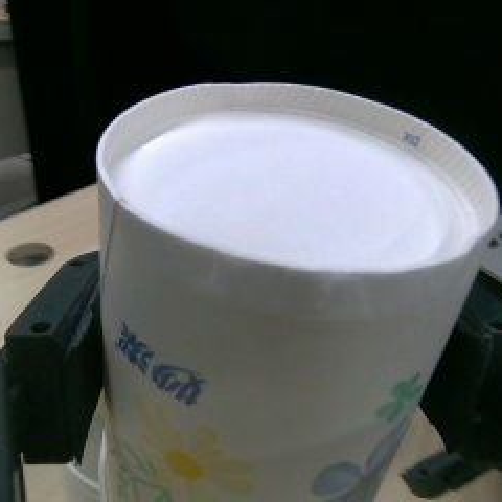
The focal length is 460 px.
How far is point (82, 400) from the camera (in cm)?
7.5
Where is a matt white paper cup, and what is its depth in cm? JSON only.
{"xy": [285, 314], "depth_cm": 5.1}
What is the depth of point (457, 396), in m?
0.07
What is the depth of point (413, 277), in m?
0.05
